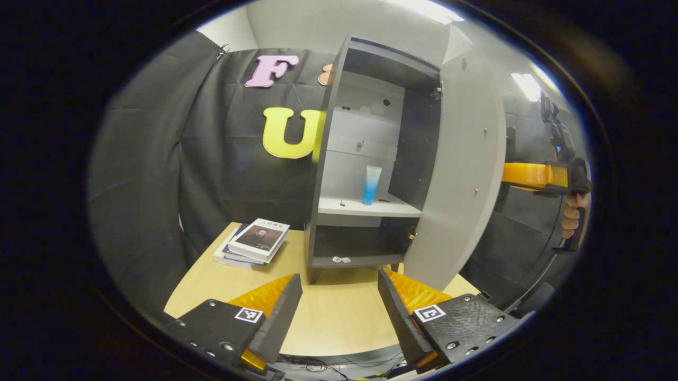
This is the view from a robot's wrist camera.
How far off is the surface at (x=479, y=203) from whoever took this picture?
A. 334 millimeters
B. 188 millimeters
A
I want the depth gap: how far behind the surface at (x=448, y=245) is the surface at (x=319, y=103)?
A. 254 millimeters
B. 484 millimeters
B
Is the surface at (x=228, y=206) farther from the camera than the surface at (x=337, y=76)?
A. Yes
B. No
A
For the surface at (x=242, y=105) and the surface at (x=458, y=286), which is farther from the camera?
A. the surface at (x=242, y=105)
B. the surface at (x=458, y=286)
A
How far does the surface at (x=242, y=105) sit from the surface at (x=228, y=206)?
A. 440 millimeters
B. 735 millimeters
B
